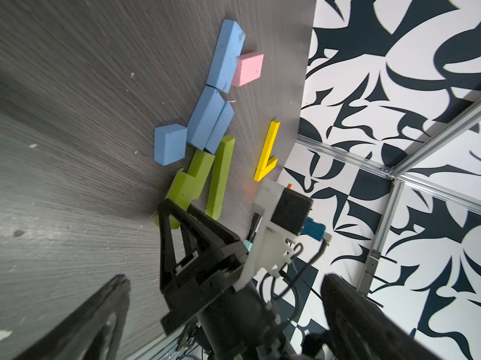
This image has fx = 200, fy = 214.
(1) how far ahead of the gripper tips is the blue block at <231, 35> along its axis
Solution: 175mm
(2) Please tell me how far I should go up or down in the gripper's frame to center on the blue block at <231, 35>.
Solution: up: 112mm
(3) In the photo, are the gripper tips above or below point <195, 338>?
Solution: above
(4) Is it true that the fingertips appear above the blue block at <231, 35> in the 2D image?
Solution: no
